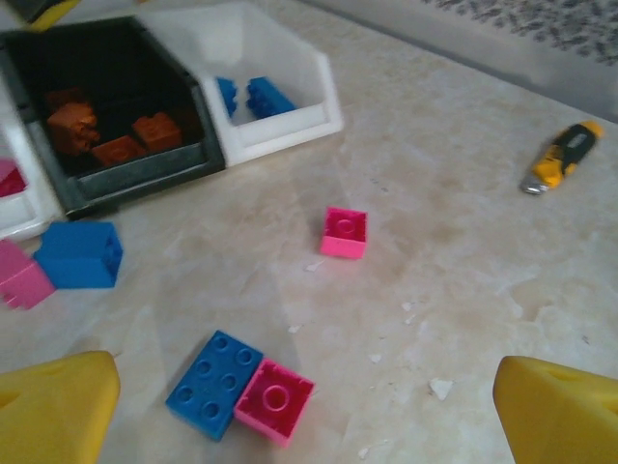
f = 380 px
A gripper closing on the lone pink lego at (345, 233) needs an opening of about 0.031 m.
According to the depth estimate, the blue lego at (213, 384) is 0.200 m from the camera.
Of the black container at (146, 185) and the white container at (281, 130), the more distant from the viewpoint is the white container.
